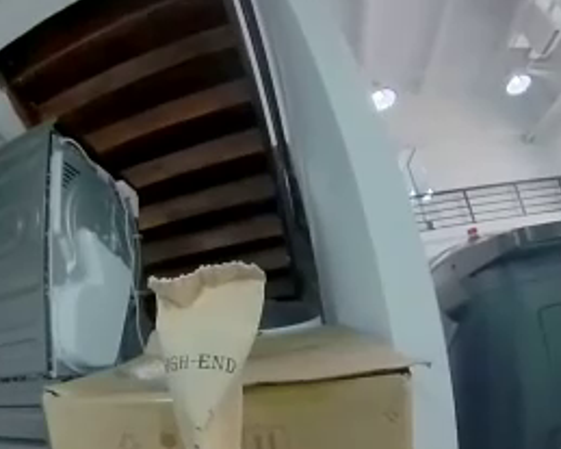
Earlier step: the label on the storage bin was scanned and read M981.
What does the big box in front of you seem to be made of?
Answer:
It seems to be made of cardboard.
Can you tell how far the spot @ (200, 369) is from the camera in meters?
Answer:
The spot @ (200, 369) sits 0.101m from the camera.
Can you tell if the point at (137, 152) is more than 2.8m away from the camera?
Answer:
No.
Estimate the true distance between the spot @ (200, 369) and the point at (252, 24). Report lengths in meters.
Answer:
The distance separating the spot @ (200, 369) and the point at (252, 24) is roughly 1.857m.
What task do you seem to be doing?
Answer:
Handling a cream-coloured cloth item
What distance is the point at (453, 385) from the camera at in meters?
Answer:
Relative to the camera, the point at (453, 385) sits at a depth of 0.722m.
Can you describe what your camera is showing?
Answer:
A cream, cloth-like item with dark lettering is in front of a cardboard box, with a grey appliance-like unit on the left, the underside of a wooden staircase above, and a white room with a railing and ceiling lights on the right.
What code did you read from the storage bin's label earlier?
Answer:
The label on the storage bin read M981.
